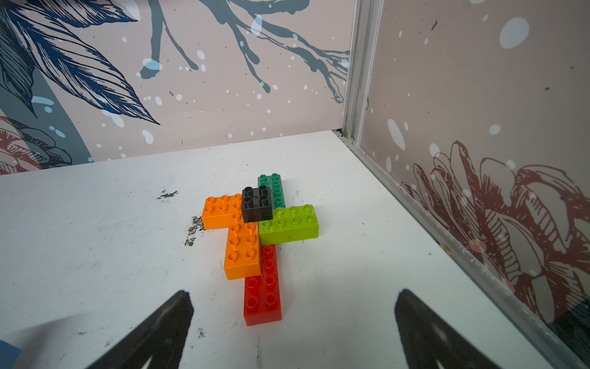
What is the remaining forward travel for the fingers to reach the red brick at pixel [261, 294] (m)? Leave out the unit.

0.062

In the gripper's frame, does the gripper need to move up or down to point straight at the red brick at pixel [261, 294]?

down

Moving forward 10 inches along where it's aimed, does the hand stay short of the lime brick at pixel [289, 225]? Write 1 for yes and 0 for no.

0

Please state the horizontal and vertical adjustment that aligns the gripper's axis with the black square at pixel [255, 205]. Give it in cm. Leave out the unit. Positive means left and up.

4.2, -3.2

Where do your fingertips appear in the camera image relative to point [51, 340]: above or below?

above

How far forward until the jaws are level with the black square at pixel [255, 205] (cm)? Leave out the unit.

12.6

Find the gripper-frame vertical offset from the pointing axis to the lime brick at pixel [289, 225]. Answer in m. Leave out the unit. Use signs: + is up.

-0.051

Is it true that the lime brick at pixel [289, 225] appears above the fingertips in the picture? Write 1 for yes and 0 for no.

1

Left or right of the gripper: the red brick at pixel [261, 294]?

left

